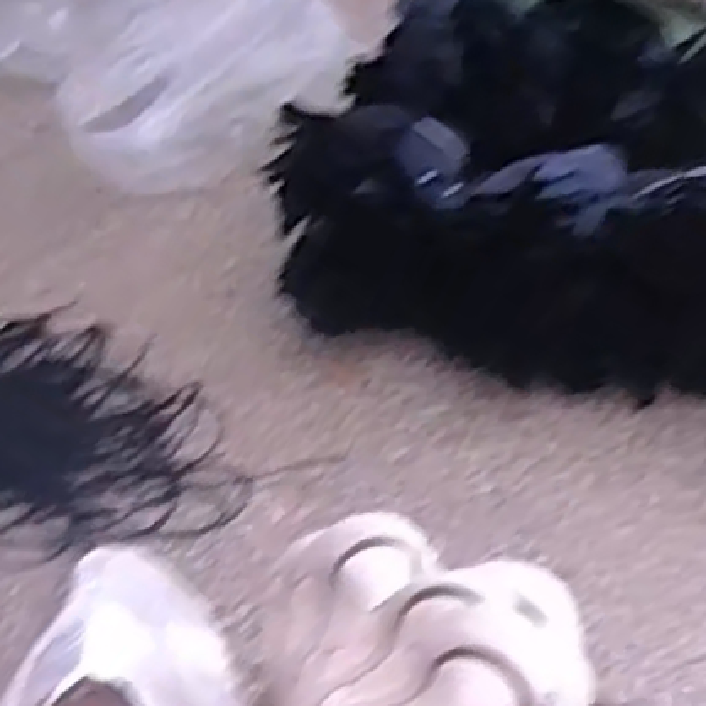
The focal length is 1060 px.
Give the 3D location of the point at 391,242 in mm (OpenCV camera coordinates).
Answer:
(44, -115, 1191)

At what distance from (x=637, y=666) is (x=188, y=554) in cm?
47.5

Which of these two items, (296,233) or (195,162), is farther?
(195,162)

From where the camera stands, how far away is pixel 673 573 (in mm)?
1036

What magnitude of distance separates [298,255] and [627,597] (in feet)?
1.759

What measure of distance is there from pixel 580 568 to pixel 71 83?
0.844m

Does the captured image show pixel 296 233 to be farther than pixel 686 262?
Yes

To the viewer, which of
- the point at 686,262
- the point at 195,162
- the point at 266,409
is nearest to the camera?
the point at 686,262

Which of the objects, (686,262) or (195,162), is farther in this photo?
(195,162)

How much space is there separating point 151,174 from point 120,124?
6.7 cm

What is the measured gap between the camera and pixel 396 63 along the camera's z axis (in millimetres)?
1351

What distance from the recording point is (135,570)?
1.861ft

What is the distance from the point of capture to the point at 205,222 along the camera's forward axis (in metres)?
1.399

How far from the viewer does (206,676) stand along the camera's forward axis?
0.560 meters

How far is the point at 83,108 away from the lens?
4.569 feet

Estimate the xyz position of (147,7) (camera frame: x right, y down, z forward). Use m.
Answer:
(-0.256, -0.430, 1.491)

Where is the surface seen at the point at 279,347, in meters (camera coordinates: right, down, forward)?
(-0.084, -0.002, 1.279)

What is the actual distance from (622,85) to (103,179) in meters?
0.648

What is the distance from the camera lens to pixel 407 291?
3.977ft

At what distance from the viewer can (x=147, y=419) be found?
1.232 metres

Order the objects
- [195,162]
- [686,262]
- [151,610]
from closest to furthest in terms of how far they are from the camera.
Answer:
[151,610]
[686,262]
[195,162]

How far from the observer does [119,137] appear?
140.8 cm

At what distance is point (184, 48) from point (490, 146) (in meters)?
0.441
